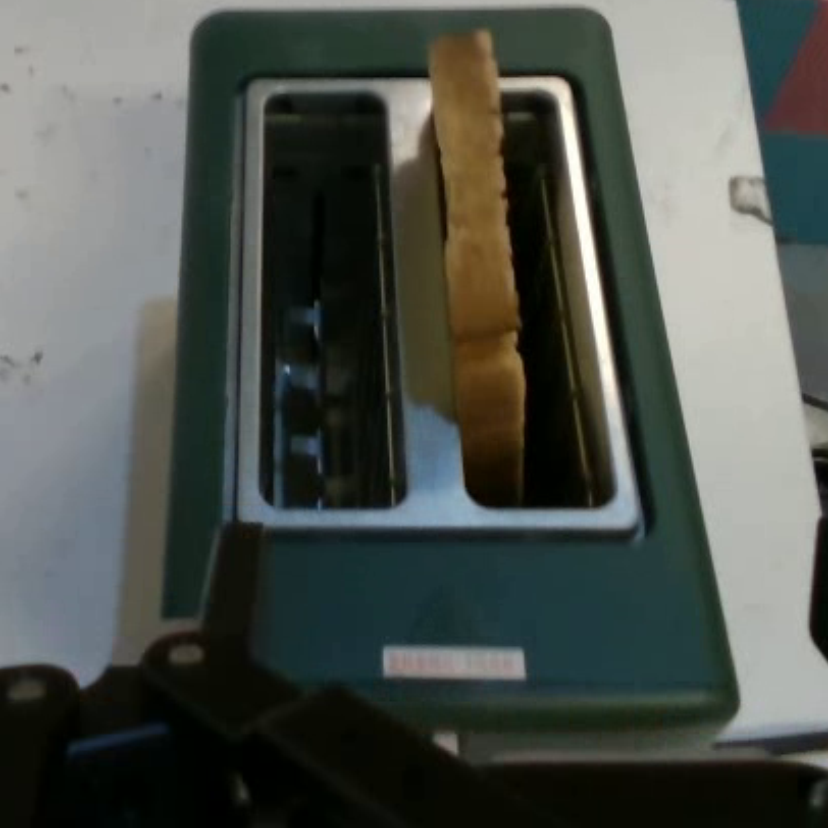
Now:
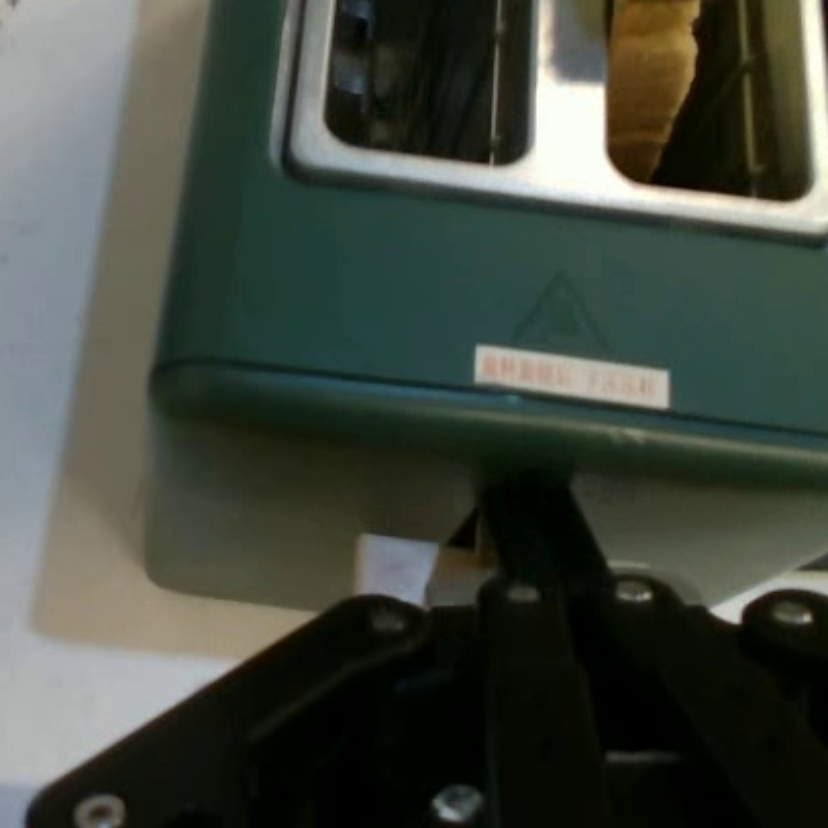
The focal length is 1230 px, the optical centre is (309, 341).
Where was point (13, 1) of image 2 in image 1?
[37, 358]
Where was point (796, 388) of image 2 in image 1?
[619, 650]
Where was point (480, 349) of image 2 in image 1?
[386, 650]
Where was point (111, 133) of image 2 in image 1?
[125, 454]
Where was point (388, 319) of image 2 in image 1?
[319, 636]
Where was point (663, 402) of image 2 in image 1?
[521, 674]
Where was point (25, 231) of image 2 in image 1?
[63, 548]
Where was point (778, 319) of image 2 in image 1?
[601, 598]
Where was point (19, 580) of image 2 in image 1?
out of view
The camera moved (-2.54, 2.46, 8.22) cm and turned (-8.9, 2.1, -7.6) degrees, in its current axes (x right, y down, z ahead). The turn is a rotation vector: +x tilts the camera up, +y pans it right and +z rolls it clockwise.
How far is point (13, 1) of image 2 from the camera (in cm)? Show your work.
In image 1: (37, 358)
Lens distortion: small
Corrected for the turn = (37, 358) rotated by (8.9, -2.1, 7.6) degrees = (-1, 125)
Disparity in y = 125 - 1 = 124 px
Pixels from centre = 125 - 341 = -216 px
Depth = (focal length · move down - pixels from centre · move ahead) / disparity = (1230 · 2.46 - (-216) · 8.22) / 124 = (3025.8 - (-1775.52)) / 124 = 4801.32 / 124 = 38.7 cm
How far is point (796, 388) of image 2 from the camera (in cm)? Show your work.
In image 1: (619, 650)
Lens distortion: small
Corrected for the turn = (619, 650) rotated by (8.9, -2.1, 7.6) degrees = (534, 485)
Disparity in x = 534 - 796 = -262 px
Pixels from centre = 534 - 309 = 225 px
Depth = (focal length · move right - pixels from centre · move ahead) / disparity = (1230 · (-2.54) - 225 · 8.22) / (-262) = (-3124.2 - 1849.5) / (-262) = -4973.7 / (-262) = 19.0 cm
